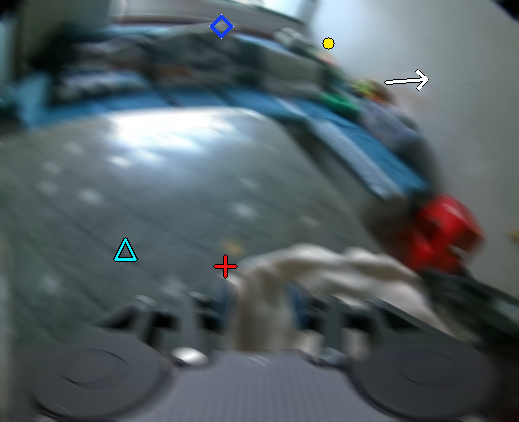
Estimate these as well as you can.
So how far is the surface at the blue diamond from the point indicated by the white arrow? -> 158.3 centimeters
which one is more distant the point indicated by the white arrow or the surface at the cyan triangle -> The point indicated by the white arrow
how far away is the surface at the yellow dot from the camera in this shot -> 187.6 centimeters
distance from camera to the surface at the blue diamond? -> 120.9 centimeters
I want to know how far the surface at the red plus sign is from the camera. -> 23.2 centimeters
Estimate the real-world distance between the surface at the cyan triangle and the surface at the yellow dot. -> 269.6 centimeters
